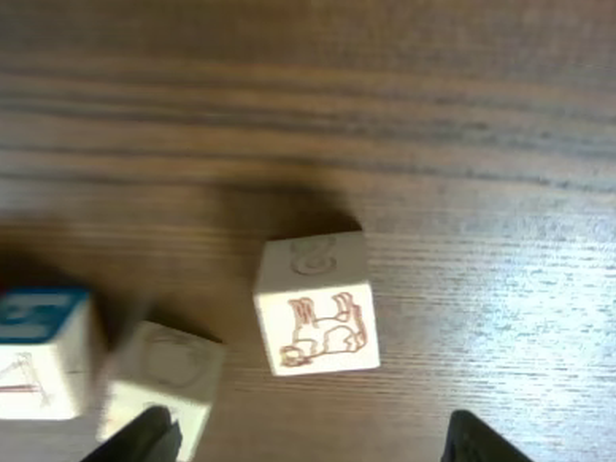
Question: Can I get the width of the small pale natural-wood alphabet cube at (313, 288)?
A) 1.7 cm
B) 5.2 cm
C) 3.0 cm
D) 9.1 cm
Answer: C) 3.0 cm

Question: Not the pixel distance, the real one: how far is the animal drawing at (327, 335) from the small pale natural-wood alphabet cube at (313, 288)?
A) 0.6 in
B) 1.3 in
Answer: A) 0.6 in

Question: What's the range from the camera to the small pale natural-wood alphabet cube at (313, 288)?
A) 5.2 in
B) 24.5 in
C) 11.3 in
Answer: A) 5.2 in

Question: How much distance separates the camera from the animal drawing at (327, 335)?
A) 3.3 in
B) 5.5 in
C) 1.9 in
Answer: B) 5.5 in

